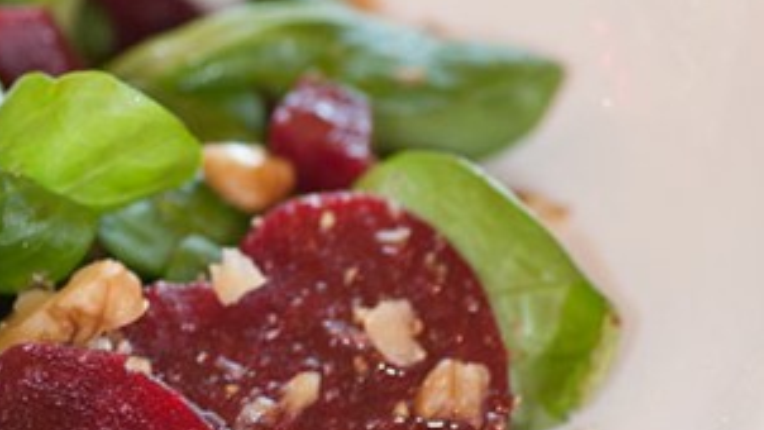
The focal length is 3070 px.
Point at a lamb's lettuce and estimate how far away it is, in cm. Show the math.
Pixel: (512, 279)
Opposite edges: (421, 153), (590, 393)
Span in the image = √((590 − 421)² + (393 − 153)²) = 294 px
Actual span ≈ 3.6 cm
Depth = focal length × actual span / span in the image = 3070 × 3.6 / 294 = 37.6 cm
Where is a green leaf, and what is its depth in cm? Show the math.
Pixel: (352, 56)
Opposite edges: (120, 56), (550, 97)
Span in the image = √((550 − 120)² + (97 − 56)²) = 432 px
Actual span ≈ 5.8 cm
Depth = focal length × actual span / span in the image = 3070 × 5.8 / 432 = 41.2 cm
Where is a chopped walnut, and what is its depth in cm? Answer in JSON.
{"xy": [46, 322], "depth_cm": 34.8}
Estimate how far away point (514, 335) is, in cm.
37.0
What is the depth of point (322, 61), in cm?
41.2
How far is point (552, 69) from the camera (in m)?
0.408
